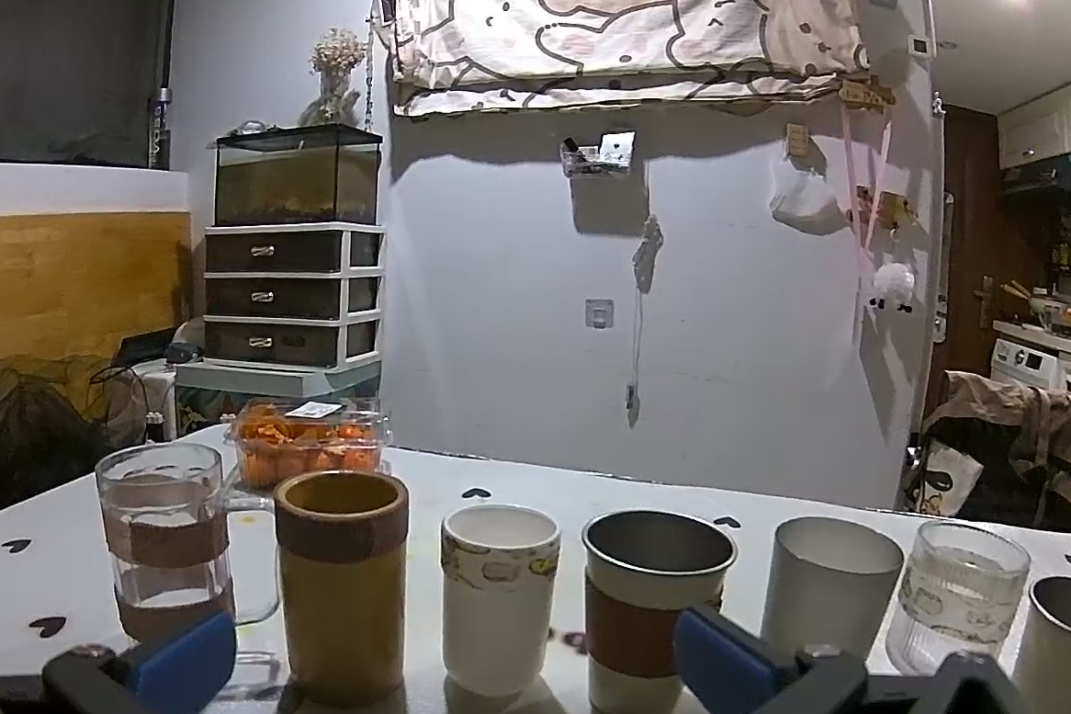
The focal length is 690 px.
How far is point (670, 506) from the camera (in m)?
0.676
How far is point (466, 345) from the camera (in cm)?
143.2
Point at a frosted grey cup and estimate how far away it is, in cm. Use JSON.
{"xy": [835, 591], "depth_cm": 29.9}
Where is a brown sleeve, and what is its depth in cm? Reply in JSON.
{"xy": [656, 614], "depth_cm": 32.5}
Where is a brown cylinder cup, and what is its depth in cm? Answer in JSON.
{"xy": [342, 586], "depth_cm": 34.1}
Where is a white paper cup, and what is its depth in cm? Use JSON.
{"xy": [500, 609], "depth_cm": 35.3}
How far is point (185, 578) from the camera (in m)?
0.353
